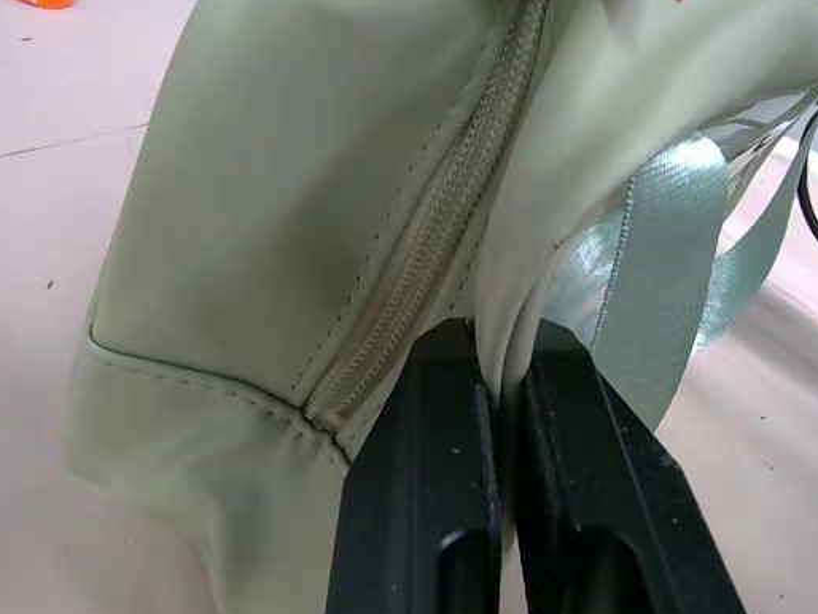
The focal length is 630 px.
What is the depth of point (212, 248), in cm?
11.0
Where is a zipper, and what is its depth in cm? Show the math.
Position in the image: (385, 333)
Edge pixels: (331, 427), (548, 2)
Size in the image = sqrt((548 - 331)^2 + (427 - 2)^2) = 477 px
Physical size: about 7.7 cm
Depth = focal length * physical size / size in the image = 630 * 7.7 / 477 = 10.2 cm
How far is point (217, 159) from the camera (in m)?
0.107
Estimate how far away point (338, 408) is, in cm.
11.1
